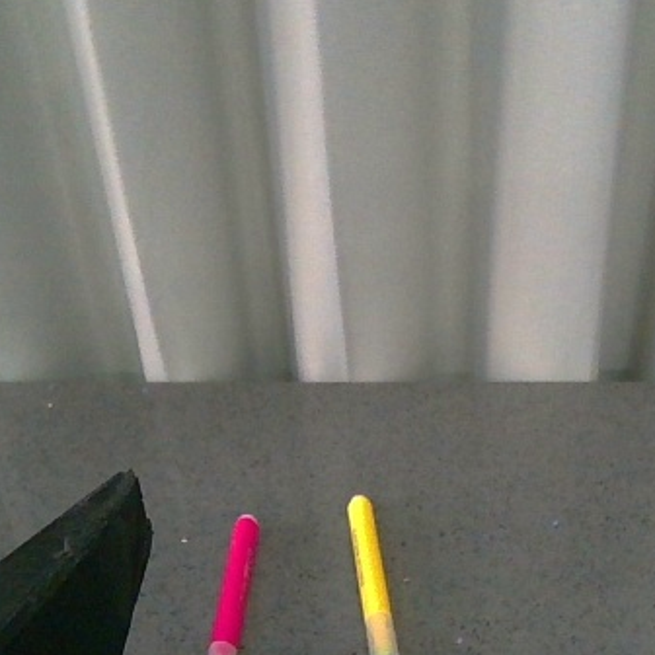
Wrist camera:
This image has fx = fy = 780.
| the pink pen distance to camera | 441 millimeters |
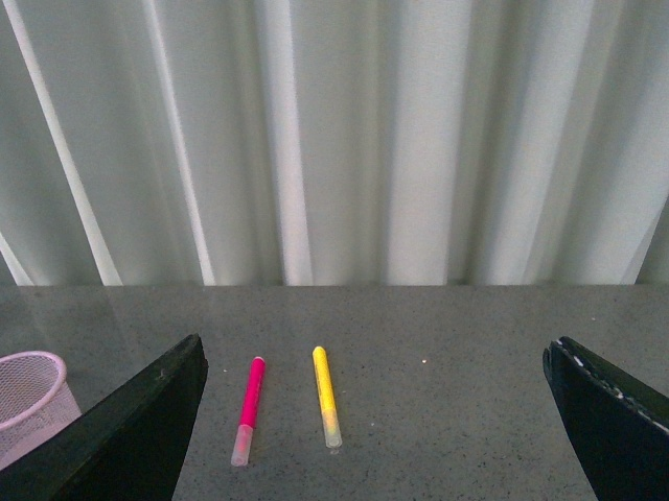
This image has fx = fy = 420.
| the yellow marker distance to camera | 420 millimeters |
